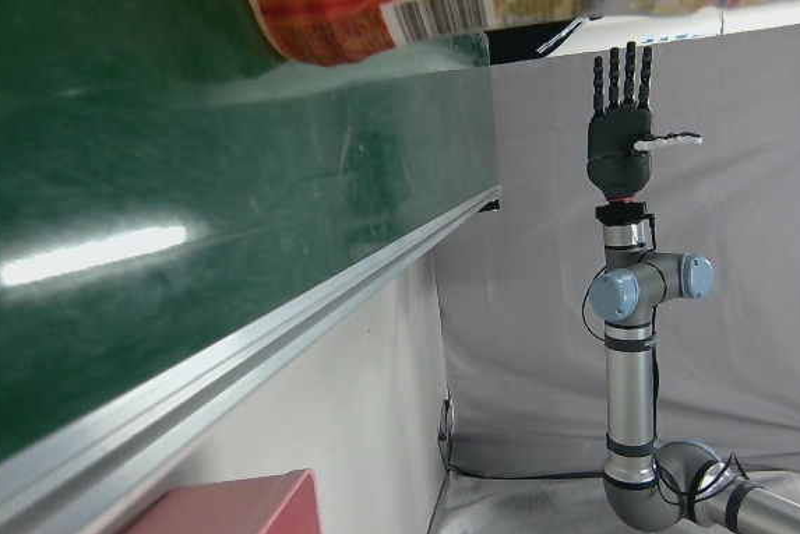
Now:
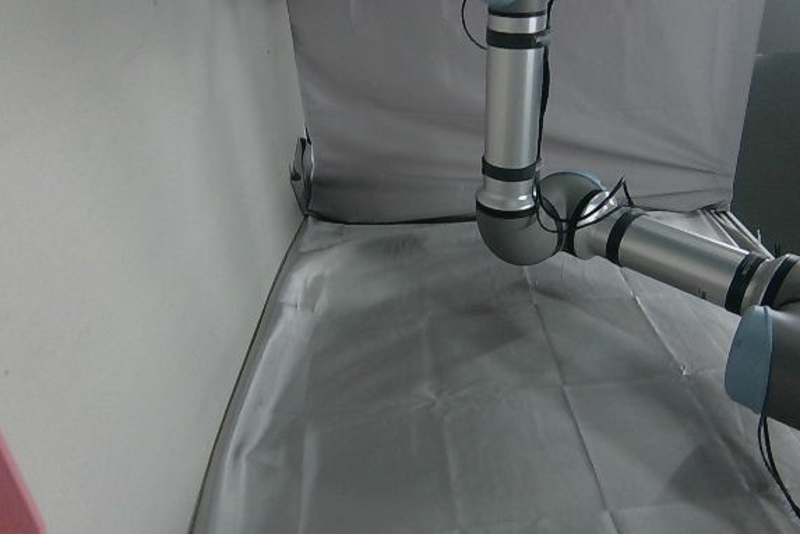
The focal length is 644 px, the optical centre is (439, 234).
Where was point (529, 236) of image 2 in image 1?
[653, 507]
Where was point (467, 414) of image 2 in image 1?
out of view
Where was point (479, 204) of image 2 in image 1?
[606, 475]
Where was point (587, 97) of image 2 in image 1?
[695, 364]
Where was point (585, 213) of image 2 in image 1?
[702, 485]
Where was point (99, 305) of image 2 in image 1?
out of view
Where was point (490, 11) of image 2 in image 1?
[606, 323]
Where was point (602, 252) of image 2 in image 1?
[722, 522]
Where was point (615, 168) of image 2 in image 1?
[728, 429]
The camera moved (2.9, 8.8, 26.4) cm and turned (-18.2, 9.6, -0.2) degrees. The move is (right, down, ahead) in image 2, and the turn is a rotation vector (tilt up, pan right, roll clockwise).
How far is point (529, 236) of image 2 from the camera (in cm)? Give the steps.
In image 1: (653, 507)
Lens distortion: small
Without the rotation = (653, 507) rotated by (18.2, -9.6, 0.2) degrees = (526, 282)
Parallax in y = 282 - 236 = 46 px
Pixels from centre = 282 - 234 = 48 px
Depth = (focal length × move down - pixels from centre × move ahead) / parallax = (644 × 8.8 - 48 × 26.4) / 46 = (5667.2 - 1267.2) / 46 = 4400 / 46 = 95.7 cm
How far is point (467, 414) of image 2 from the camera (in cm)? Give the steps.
In image 1: out of view, so can't triangulate
Estimated depth ≈ 83.5 cm
